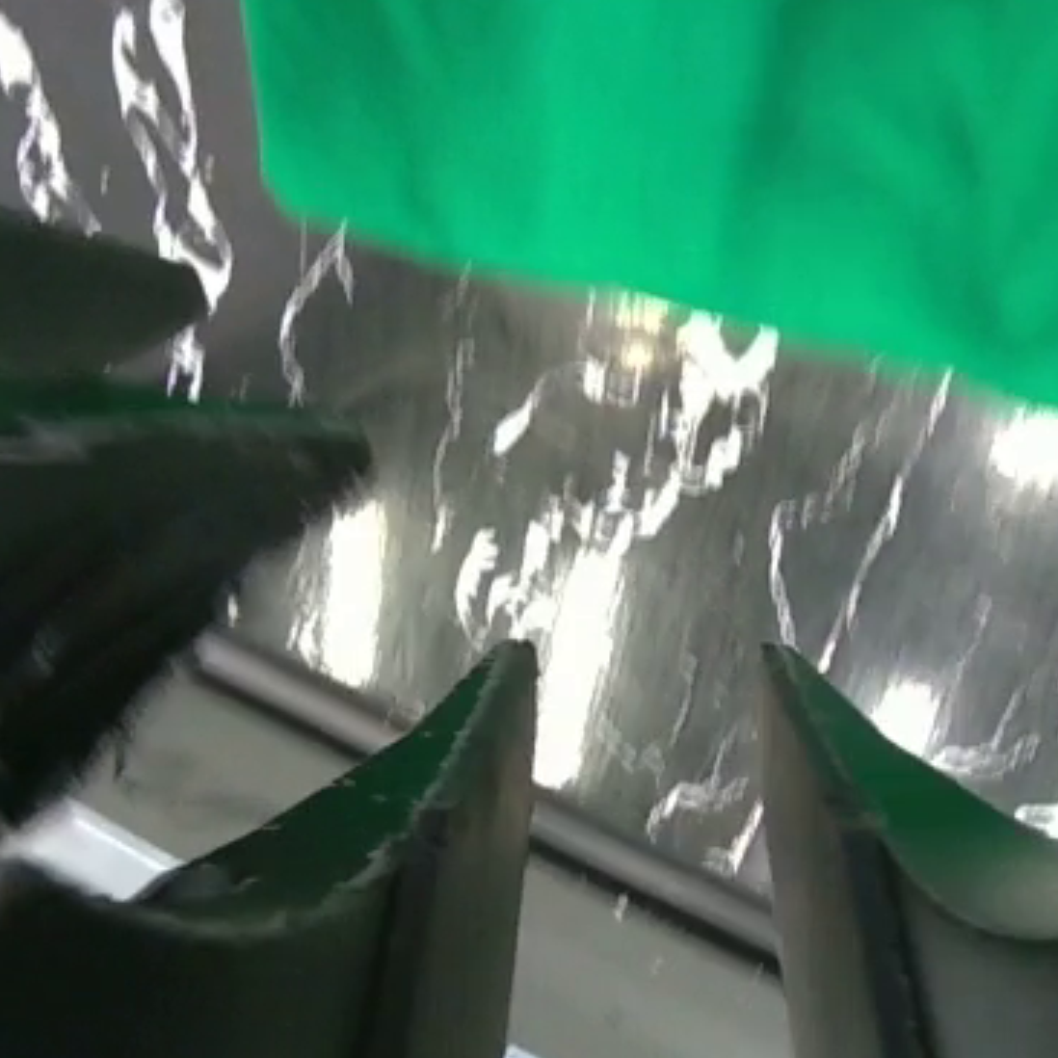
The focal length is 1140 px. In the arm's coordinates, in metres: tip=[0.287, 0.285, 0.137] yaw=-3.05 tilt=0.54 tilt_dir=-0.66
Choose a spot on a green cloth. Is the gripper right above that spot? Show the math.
Green cloth: pixel (906, 91)
Going straight down, the gripper lands at: (879, 349)
Offset right in the image ≈ 0.010 m
Offset up in the image ≈ 0.060 m
Image right, in the arm's axes = (cos(yaw), sin(yaw)) = (cos(-3.05), sin(-3.05)) = (-0.996, -0.091)
Image up, in the arm's axes = (-sin(yaw), cos(yaw)) = (0.091, -0.996)
Move = offset right × image right + offset up × image up = 0.010 × (-0.996, -0.091) + 0.060 × (0.091, -0.996) = (-0.005, -0.061) m
Target = tip + move = (0.287, 0.285) + (-0.005, -0.061) = (0.282, 0.224) m
Distance to move = √((-0.005)² + (-0.061)²) = 0.061 m
Lined up (within 0.02 m)? 0.061 ≥ 0.02, so no
